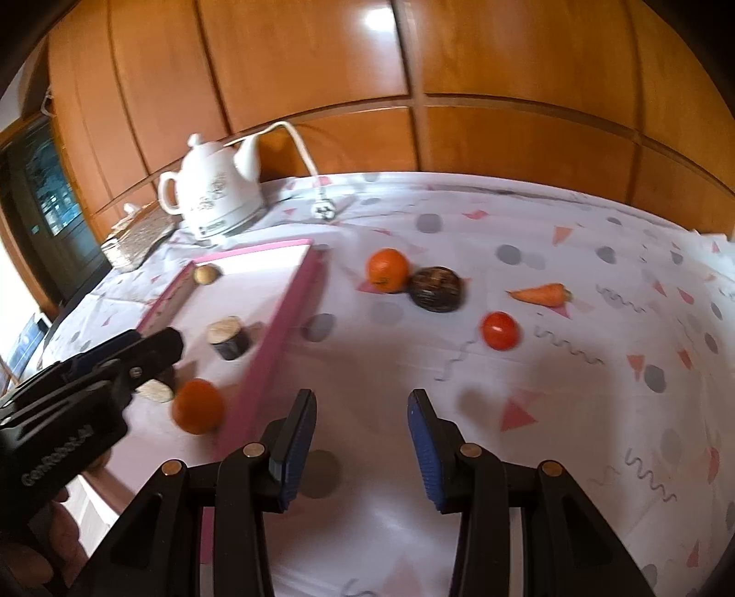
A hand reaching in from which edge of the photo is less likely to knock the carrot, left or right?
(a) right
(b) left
b
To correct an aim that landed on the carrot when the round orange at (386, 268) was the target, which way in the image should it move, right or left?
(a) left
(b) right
a
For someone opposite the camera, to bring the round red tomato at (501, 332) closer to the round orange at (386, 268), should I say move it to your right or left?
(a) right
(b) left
a
